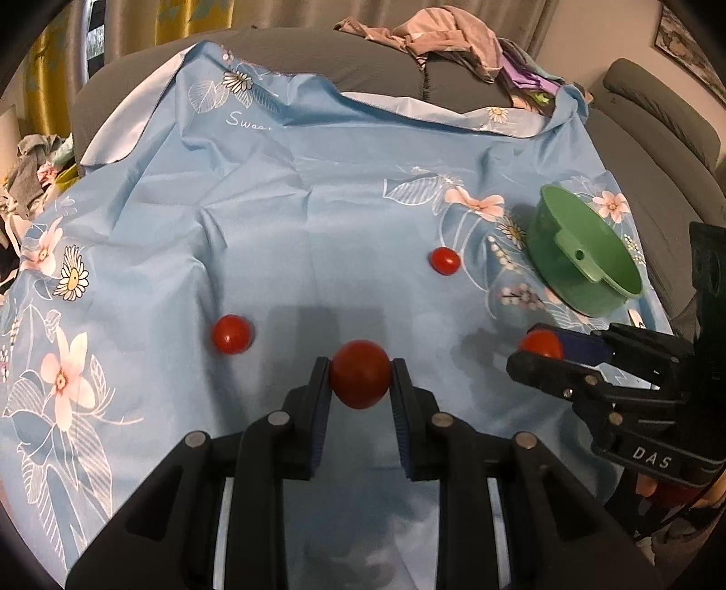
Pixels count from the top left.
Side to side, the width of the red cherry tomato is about 2.5 cm.
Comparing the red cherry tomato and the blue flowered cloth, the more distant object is the blue flowered cloth.
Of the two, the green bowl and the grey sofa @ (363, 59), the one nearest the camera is the green bowl.
